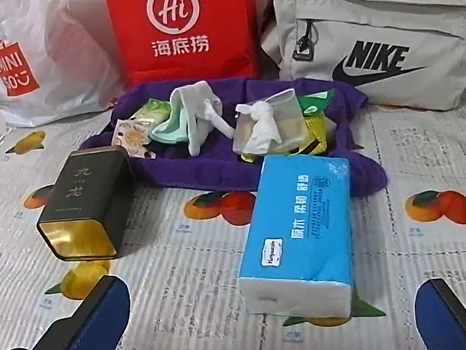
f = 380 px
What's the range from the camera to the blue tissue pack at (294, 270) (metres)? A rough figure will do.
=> ~0.28 metres
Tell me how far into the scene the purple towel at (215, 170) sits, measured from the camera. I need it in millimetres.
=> ~427 millimetres
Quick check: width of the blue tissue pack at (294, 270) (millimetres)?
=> ~85 millimetres
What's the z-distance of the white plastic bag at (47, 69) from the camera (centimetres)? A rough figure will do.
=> ~51 centimetres
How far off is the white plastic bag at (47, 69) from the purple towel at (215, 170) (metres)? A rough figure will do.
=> ~0.34 metres
